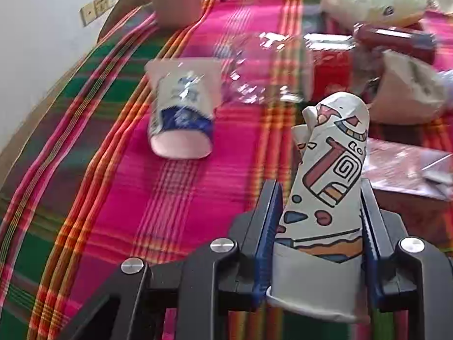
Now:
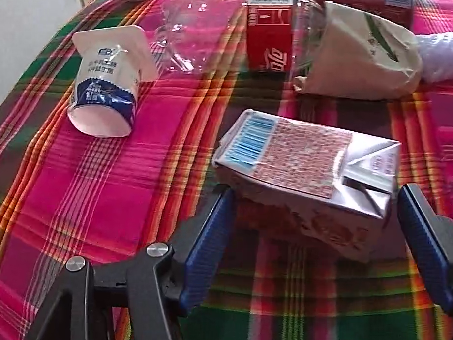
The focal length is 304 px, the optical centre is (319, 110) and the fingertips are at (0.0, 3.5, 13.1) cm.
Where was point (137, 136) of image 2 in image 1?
[215, 158]
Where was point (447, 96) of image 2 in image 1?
out of view
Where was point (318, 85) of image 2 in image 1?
[376, 115]
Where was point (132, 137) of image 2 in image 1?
[209, 158]
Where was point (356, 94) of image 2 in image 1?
[399, 121]
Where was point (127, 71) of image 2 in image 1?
[207, 99]
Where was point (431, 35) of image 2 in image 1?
[448, 72]
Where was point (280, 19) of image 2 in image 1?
[340, 61]
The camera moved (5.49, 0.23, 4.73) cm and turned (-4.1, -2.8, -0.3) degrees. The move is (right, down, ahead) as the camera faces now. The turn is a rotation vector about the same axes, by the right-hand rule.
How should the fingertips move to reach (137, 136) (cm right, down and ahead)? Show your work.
Match in image 1: (215, 158)
Lens distortion: too large to triangulate
Depth: about 18.0 cm
Right of the camera: about -12.4 cm
Down from the camera: about 1.8 cm
Offset = (right, down, depth) - fingertips = (-12.4, 1.8, 18.0) - (0.0, 3.5, 13.1) = (-12.4, -1.7, 4.9) cm
Between the fingers? no
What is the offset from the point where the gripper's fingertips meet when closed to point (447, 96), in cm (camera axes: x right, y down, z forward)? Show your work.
Match in image 1: out of view, so can't triangulate
Depth: about 21.9 cm
Right of the camera: about 9.9 cm
Down from the camera: about -1.1 cm
Offset = (right, down, depth) - fingertips = (9.9, -1.1, 21.9) - (0.0, 3.5, 13.1) = (9.9, -4.6, 8.8) cm
Between the fingers? no
